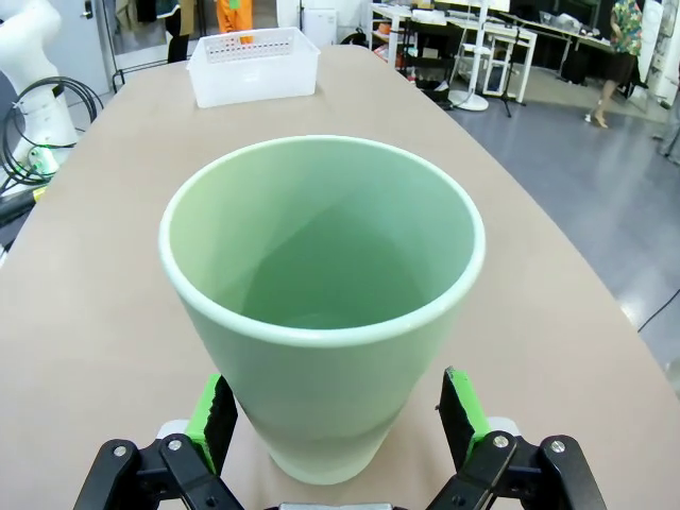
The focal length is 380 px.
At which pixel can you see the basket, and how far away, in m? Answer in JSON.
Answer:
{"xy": [253, 64], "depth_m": 0.524}

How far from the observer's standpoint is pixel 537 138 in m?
2.569

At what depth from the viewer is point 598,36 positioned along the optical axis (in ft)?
12.114

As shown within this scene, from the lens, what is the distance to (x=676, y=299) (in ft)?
4.765

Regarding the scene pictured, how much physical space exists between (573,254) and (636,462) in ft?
0.693

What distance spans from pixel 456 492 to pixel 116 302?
292mm

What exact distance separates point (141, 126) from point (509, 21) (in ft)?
14.593

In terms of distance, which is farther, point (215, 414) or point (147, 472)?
point (215, 414)

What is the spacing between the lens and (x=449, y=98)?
2809mm

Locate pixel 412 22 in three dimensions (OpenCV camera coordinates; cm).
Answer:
(50.4, -175.4, 234.3)

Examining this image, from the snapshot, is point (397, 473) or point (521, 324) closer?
point (397, 473)

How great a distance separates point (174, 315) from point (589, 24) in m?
5.955

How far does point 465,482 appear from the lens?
85mm

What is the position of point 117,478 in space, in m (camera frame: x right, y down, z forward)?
(-0.059, 0.055, 0.079)

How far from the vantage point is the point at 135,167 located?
43.1 centimetres

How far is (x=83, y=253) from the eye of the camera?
319mm

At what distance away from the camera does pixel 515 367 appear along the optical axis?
247mm

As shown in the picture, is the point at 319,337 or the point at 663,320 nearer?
the point at 319,337
